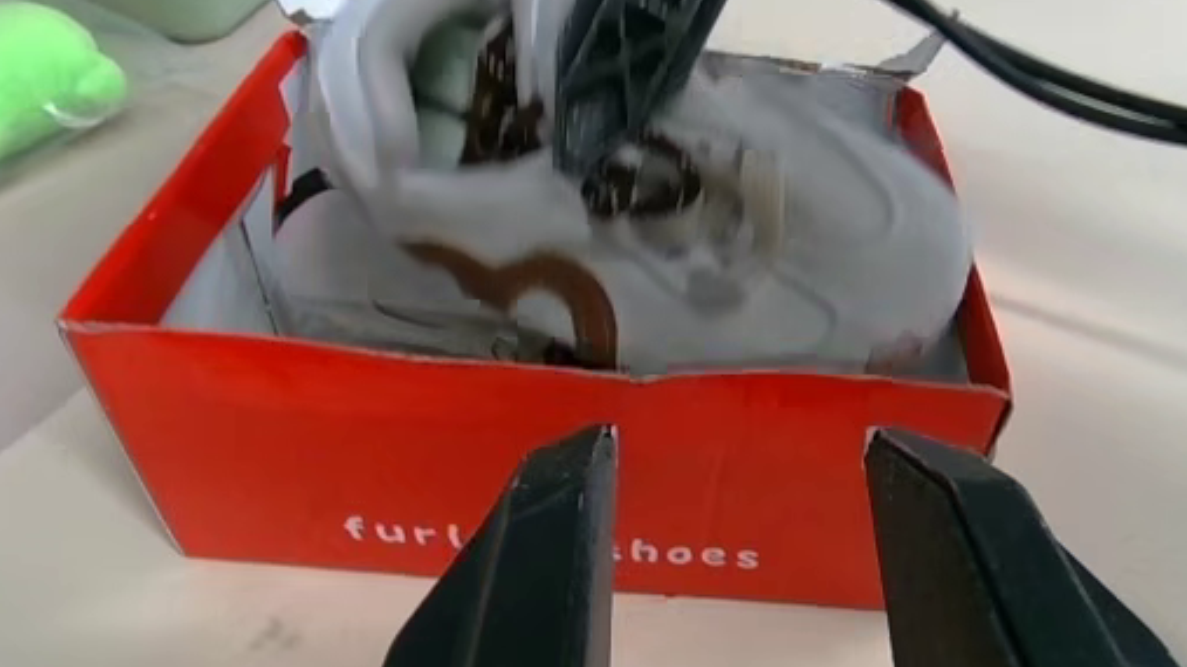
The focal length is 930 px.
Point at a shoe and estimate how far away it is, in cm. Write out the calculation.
Location: (769, 235)
Opposite edges: (341, 6), (919, 353)
Size in pixels = √((919 - 341)² + (353 - 6)²) = 674 px
True size ≈ 14.8 cm
Distance = focal length × true size / size in pixels = 930 × 14.8 / 674 = 20.4 cm
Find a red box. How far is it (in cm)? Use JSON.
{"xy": [279, 448], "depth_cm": 21.4}
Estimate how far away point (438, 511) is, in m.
0.226
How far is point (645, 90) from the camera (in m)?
0.180
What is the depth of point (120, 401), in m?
0.207
